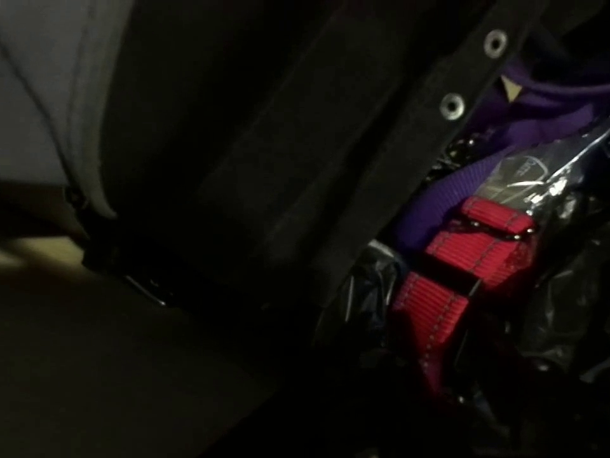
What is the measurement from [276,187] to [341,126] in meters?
0.025

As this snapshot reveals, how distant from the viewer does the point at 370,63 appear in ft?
0.371

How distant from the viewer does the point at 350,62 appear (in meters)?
0.114

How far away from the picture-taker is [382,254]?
149mm

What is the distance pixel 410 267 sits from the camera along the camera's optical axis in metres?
0.147

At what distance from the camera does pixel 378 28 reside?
110mm

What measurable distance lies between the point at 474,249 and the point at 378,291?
0.109ft

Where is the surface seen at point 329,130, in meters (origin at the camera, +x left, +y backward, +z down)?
(-0.007, -0.123, -0.026)

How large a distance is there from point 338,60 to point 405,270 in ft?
0.223

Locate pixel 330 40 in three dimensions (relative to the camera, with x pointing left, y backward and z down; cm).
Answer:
(-0.6, -11.5, -4.7)

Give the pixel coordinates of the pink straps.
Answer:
(436, 312)

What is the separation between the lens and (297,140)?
0.125m

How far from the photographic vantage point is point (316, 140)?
0.125m

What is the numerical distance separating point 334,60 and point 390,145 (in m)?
0.025

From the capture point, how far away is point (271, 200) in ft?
0.437
